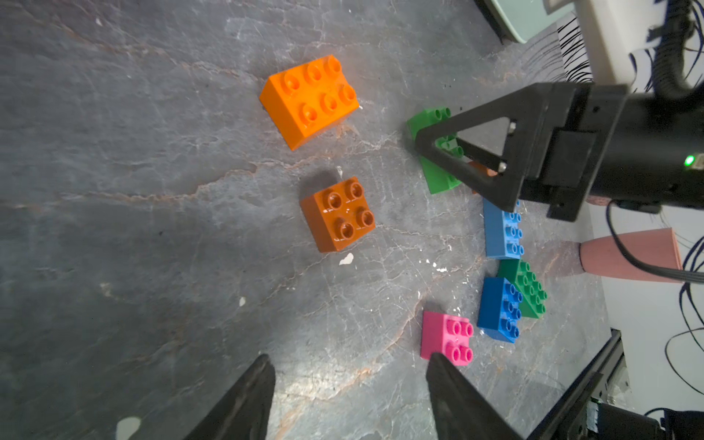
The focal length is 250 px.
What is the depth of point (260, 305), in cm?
12.3
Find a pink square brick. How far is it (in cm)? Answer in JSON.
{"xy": [444, 336], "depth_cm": 17.2}
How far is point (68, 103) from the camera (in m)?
0.09
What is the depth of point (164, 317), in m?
0.10
